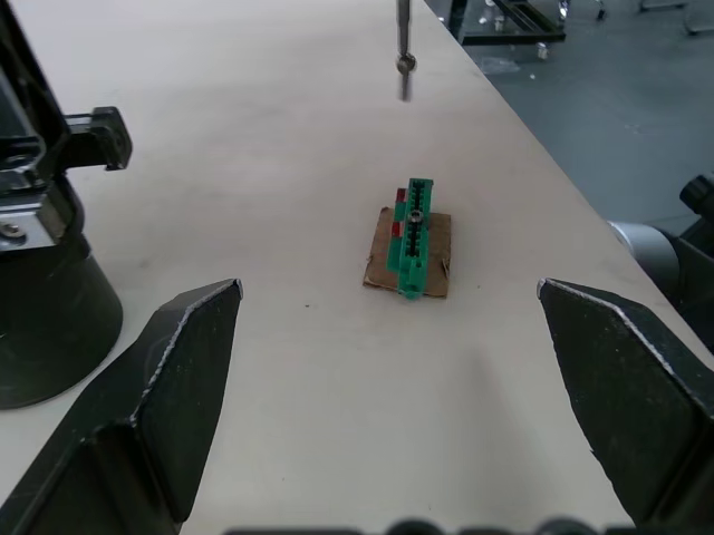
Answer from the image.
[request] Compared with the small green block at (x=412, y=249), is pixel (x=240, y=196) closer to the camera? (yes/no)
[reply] No.
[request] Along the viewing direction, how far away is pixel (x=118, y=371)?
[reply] 62 millimeters.
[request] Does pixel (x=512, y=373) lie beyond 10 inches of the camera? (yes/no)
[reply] No.
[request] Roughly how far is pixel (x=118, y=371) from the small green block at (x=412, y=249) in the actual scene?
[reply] 100 millimeters.
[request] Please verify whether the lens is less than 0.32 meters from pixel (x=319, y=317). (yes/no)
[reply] Yes.
